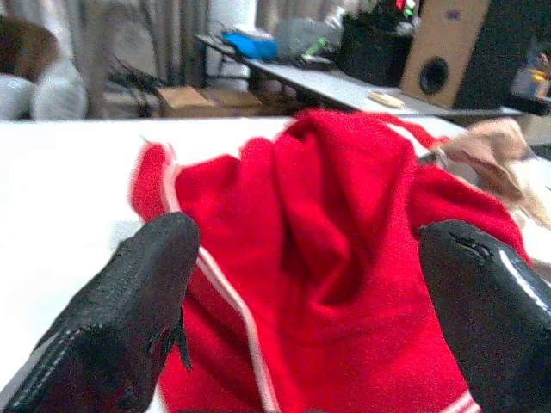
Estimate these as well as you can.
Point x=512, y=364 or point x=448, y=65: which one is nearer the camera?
point x=512, y=364
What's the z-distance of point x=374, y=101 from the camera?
100 centimetres
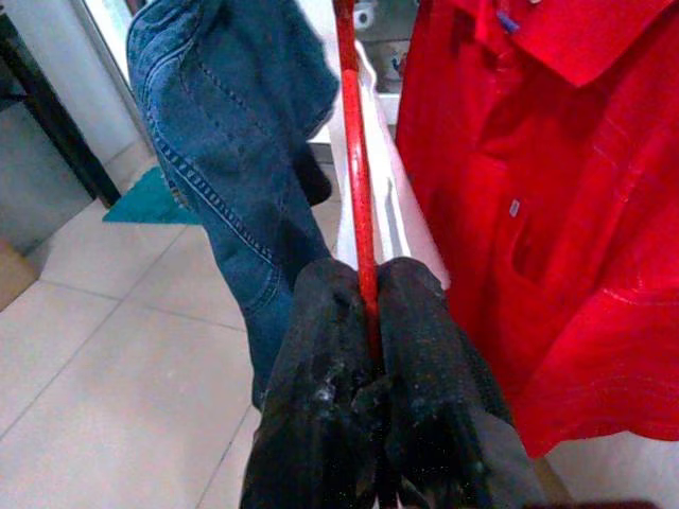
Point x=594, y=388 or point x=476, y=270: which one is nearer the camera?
point x=594, y=388
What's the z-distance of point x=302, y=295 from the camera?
8 centimetres
